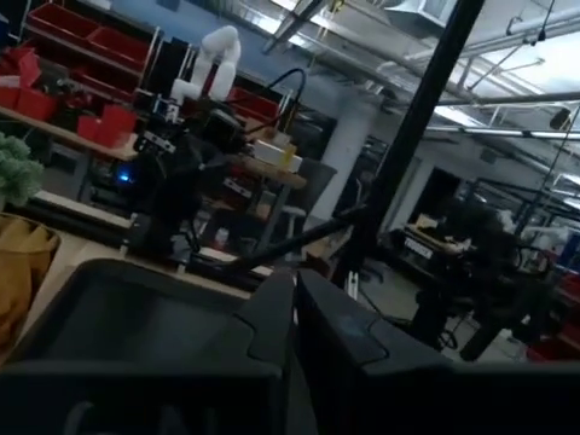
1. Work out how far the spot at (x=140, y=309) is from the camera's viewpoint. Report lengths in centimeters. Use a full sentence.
In camera coordinates, the spot at (x=140, y=309) has a depth of 50.6 cm.
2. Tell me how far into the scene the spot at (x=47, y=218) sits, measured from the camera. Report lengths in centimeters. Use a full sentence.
The range from the camera to the spot at (x=47, y=218) is 61.7 cm.
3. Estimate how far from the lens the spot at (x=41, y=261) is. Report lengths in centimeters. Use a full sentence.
Seen from the camera, the spot at (x=41, y=261) lies at a depth of 33.9 cm.
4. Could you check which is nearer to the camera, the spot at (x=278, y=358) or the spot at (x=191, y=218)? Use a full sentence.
Of the two, the spot at (x=278, y=358) and the spot at (x=191, y=218), the one nearest the camera is the spot at (x=278, y=358).
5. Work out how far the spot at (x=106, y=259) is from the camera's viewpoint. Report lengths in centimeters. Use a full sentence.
From the viewpoint of this photo, the spot at (x=106, y=259) is 55.8 cm away.
